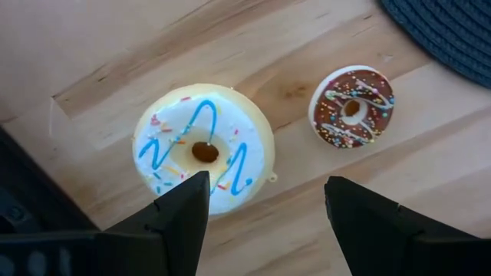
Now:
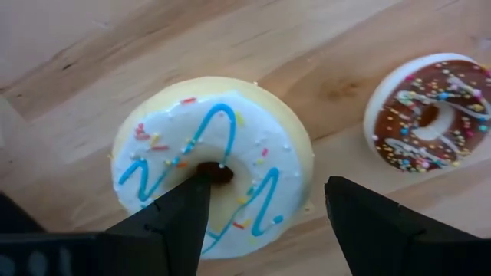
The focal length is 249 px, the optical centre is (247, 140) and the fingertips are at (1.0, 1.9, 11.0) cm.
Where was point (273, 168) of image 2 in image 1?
[243, 143]
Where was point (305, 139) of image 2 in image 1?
[265, 124]
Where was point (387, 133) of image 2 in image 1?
[322, 120]
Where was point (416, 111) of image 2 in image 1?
[339, 104]
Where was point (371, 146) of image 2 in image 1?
[315, 130]
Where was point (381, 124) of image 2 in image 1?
[317, 114]
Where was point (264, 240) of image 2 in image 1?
[240, 198]
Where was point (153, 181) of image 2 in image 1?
[162, 154]
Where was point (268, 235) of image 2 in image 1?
[243, 194]
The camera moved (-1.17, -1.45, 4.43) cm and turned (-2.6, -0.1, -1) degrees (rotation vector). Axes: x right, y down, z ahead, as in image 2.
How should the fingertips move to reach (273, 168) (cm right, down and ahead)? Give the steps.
In image 1: (243, 143)
Lens distortion: small
Corrected for the turn = (243, 143) rotated by (2.6, 0.1, 1) degrees = (243, 132)
Shift in y = 132 - 168 = -36 px
Pixels from centre = 132 - 140 = -8 px
Depth = (focal length * move down - pixels from centre * move ahead) / shift = (249 * (-1.45) - (-8) * 4.43) / (-36) = (-361.05 - (-35.44)) / (-36) = -325.61 / (-36) = 9.0 cm
Right of the camera = (x - centre x) * depth / focal length = (273 - 247) * 9.0 / 249 = 0.9 cm
Down from the camera = (y - centre y) * depth / focal length = (168 - 140) * 9.0 / 249 = 1.0 cm
Offset = (right, down, depth) - fingertips = (0.9, 1.0, 9.0) - (1.0, 1.9, 11.0) = (-0.1, -0.9, -2.0) cm
Between the fingers? maybe
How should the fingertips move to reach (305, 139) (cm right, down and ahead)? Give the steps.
In image 1: (265, 124)
Lens distortion: small
Corrected for the turn = (265, 124) rotated by (2.6, 0.1, 1) degrees = (266, 113)
Shift in x = 266 - 305 = -39 px
Pixels from centre = 266 - 247 = 19 px
Depth = (focal length * move right - pixels from centre * move ahead) / shift = (249 * (-1.17) - 19 * 4.43) / (-39) = (-291.33 - 84.17) / (-39) = -375.5 / (-39) = 9.6 cm
Right of the camera = (x - centre x) * depth / focal length = (305 - 247) * 9.6 / 249 = 2.2 cm
Down from the camera = (y - centre y) * depth / focal length = (139 - 140) * 9.6 / 249 = 0.0 cm
Offset = (right, down, depth) - fingertips = (2.2, 0.0, 9.6) - (1.0, 1.9, 11.0) = (1.2, -1.9, -1.4) cm
Between the fingers? no
